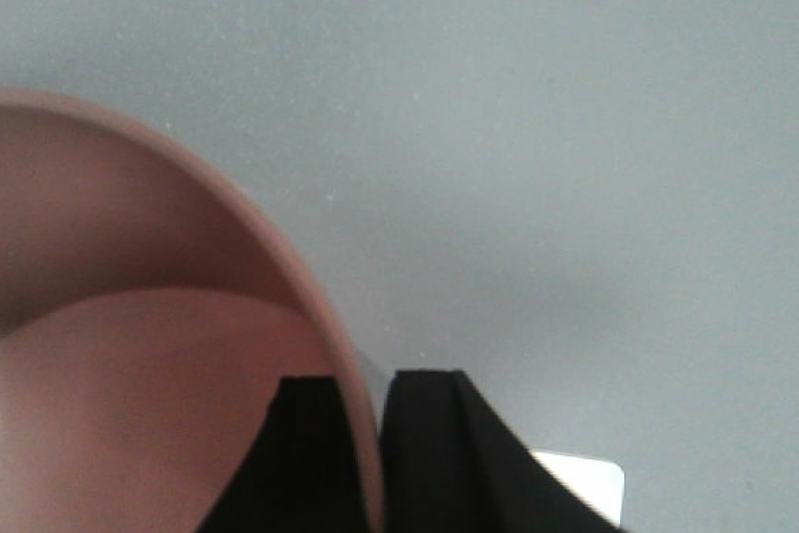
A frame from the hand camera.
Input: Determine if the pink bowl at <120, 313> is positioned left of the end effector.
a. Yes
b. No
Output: a
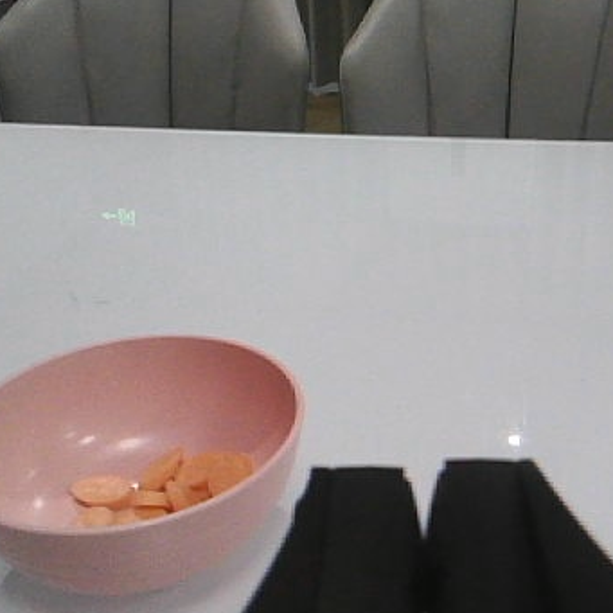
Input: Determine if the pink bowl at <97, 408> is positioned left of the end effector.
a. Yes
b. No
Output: a
